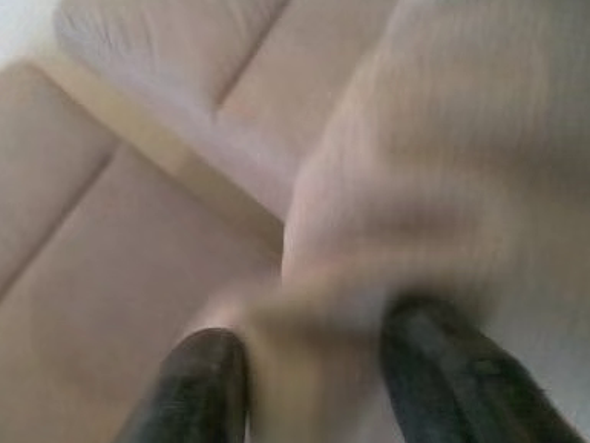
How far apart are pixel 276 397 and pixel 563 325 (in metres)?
0.045

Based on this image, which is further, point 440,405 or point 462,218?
point 462,218

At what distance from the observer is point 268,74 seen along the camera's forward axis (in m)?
0.696

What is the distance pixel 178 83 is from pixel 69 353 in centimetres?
42.4

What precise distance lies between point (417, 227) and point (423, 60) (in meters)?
0.031

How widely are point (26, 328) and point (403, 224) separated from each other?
849mm

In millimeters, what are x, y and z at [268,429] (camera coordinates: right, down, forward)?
(-4, 32, 94)

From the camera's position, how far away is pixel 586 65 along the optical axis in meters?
0.108

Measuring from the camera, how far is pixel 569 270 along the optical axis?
3.80 inches

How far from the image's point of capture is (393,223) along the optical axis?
0.331 feet

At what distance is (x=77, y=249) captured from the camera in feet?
2.859

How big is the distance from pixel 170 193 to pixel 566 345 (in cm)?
86.3

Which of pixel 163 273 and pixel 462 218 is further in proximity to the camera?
pixel 163 273

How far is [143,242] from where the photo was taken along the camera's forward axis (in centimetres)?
90.1

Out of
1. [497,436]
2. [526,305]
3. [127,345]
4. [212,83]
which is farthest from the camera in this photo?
[127,345]

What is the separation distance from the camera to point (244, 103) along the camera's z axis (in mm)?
686

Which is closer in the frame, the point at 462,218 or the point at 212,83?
the point at 462,218

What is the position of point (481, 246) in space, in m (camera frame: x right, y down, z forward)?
(0.028, 0.004, 0.097)

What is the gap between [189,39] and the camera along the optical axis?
2.201 ft

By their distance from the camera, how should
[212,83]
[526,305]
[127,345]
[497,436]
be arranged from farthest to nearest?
[127,345], [212,83], [526,305], [497,436]

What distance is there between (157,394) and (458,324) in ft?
0.140

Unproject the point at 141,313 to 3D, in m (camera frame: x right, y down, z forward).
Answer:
(-0.223, 0.134, 0.885)

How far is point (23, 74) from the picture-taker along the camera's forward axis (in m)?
0.873
